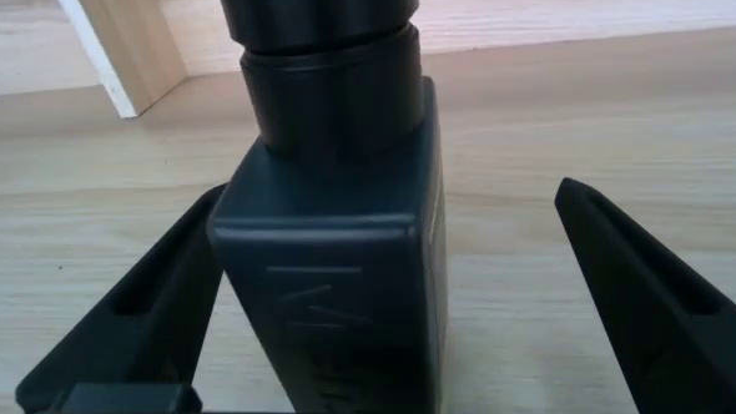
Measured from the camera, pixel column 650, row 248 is 87 mm away.
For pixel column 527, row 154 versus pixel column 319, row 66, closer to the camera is pixel column 319, row 66.
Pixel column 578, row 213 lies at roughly 107 mm from the camera.
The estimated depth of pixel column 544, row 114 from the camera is 276 mm.
